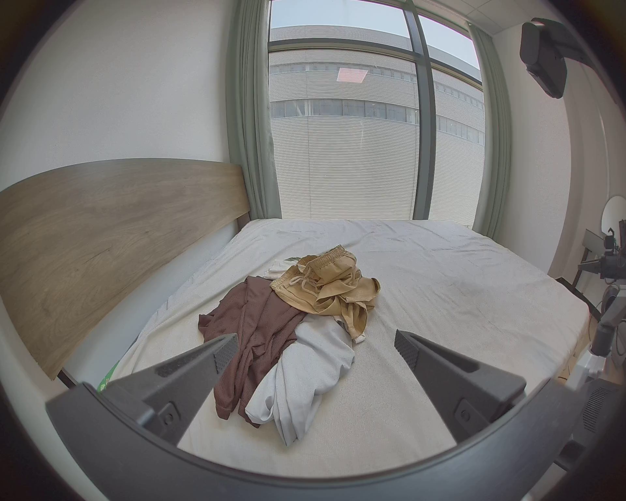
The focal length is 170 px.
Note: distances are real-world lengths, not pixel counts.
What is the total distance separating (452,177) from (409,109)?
2.523 ft

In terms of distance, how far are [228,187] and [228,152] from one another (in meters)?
0.389

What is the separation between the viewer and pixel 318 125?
1237 mm

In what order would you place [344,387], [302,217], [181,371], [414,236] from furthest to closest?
[302,217] → [414,236] → [344,387] → [181,371]

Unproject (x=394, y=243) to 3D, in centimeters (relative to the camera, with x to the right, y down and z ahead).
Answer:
(45.9, -4.4, 88.6)

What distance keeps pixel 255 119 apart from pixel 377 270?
1315mm

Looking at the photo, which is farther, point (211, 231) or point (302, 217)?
point (302, 217)

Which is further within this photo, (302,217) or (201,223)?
(302,217)

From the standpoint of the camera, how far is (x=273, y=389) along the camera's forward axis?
0.219 metres

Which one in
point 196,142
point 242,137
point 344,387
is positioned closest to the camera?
point 344,387

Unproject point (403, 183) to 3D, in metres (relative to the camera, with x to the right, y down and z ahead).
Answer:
(0.875, -0.653, 1.437)

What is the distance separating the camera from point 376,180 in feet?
4.694

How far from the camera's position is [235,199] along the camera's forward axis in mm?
1100

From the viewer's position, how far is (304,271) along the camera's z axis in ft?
1.513

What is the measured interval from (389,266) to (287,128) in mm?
1364

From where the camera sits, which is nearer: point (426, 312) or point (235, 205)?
point (426, 312)

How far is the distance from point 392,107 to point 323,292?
1731 mm

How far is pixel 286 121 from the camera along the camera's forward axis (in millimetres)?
1216

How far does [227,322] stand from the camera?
354mm

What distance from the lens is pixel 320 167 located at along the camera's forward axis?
1387mm

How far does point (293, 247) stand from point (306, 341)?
1.868 ft

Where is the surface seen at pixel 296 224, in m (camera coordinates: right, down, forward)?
(-0.120, -0.200, 1.247)

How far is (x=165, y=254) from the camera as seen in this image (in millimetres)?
497
